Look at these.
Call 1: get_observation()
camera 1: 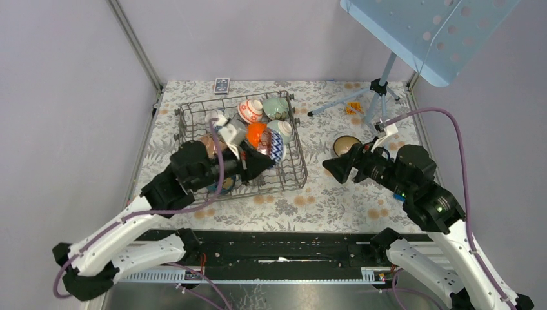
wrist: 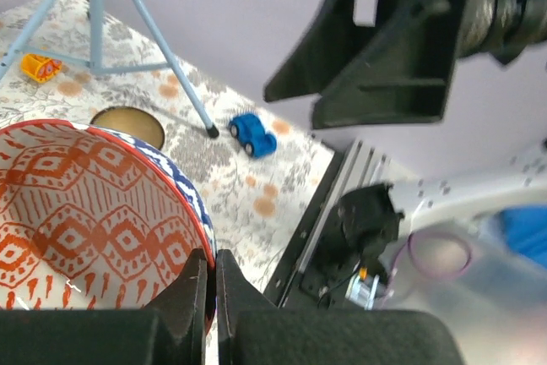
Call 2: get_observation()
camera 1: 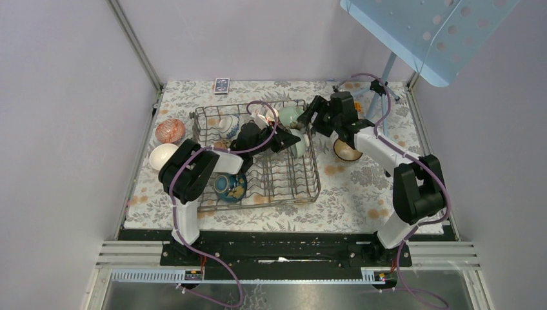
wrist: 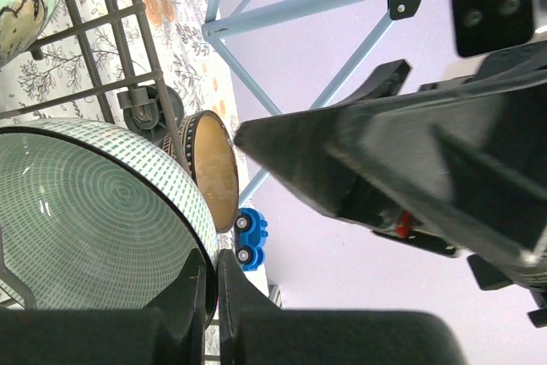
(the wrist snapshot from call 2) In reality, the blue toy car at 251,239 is 49 millimeters wide.
